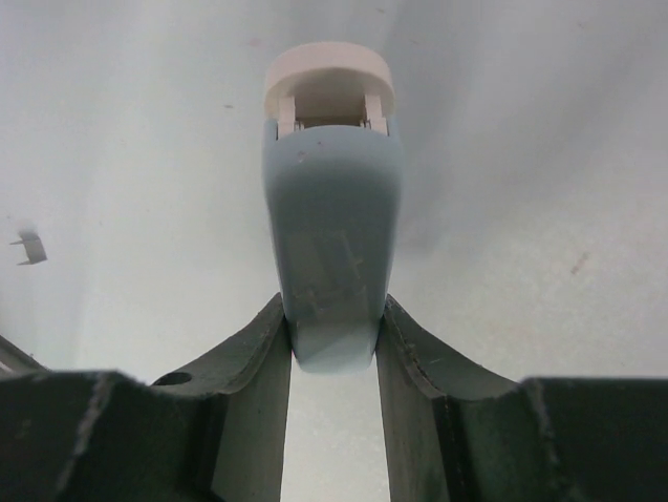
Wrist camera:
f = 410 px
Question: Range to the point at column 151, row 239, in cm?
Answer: It's roughly 20.6cm from the lens.

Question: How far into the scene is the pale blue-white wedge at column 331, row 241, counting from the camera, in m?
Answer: About 0.093m.

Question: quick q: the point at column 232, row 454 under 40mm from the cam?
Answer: nope

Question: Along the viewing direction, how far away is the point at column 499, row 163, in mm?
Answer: It's roughly 146mm from the lens.

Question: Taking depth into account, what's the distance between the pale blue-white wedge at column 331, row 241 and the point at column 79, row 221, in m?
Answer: Roughly 0.184m.

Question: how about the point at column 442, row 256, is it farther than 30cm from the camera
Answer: nope

